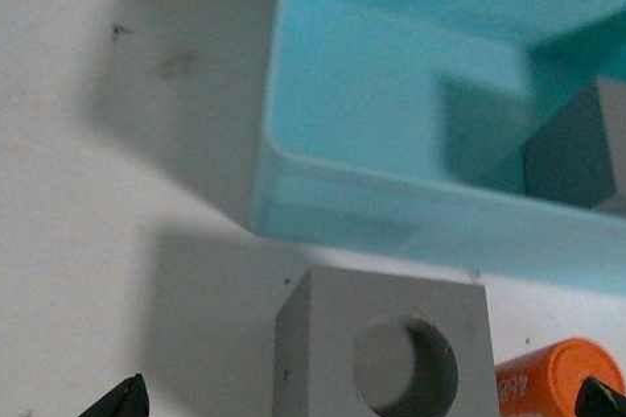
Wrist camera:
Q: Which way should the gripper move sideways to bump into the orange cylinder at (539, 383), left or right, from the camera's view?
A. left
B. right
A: B. right
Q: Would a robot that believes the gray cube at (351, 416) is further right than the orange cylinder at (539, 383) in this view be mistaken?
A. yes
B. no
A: A. yes
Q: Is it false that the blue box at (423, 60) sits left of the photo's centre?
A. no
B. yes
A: B. yes
